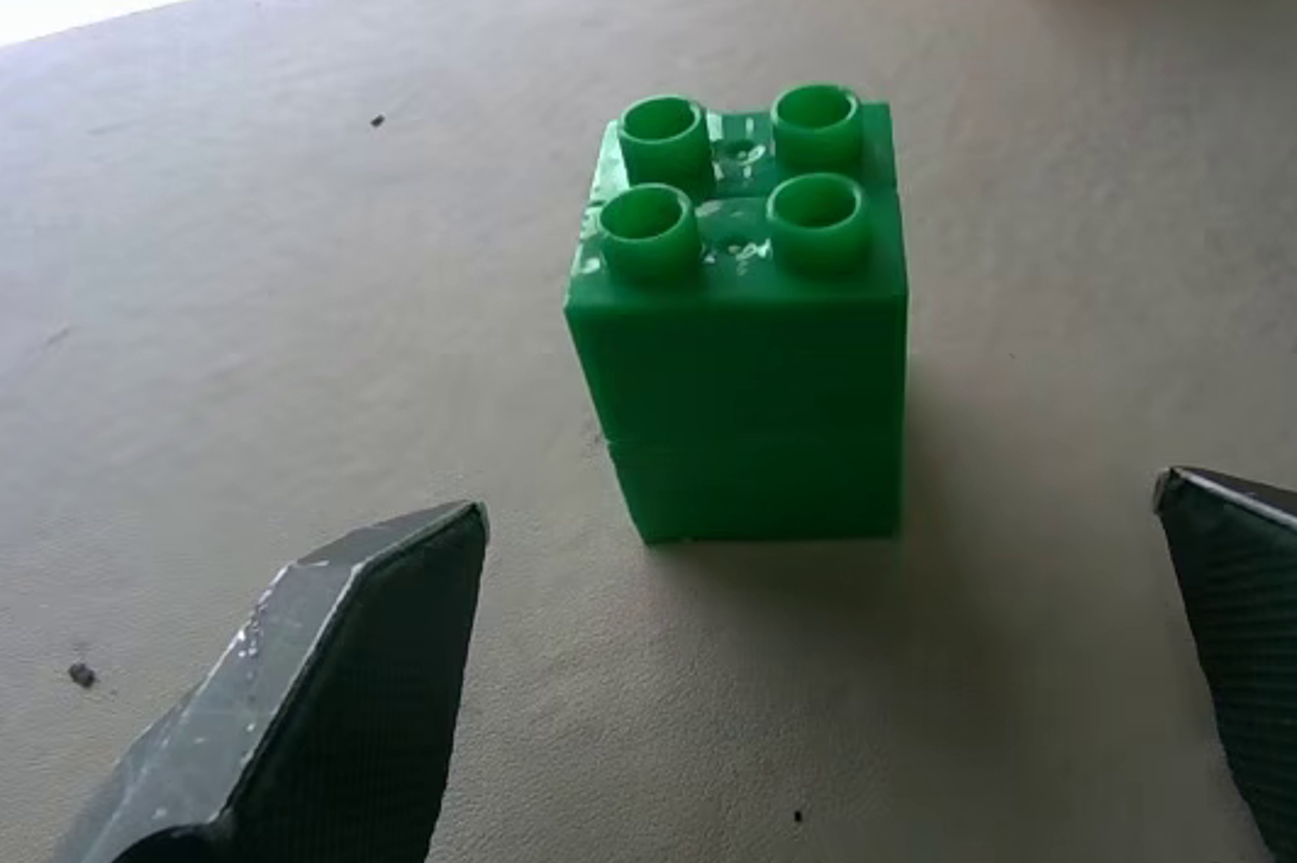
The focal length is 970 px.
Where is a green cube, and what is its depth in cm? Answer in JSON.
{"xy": [742, 347], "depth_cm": 9.3}
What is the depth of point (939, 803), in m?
0.09
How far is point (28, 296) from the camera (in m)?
0.16
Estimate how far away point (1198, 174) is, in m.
0.14
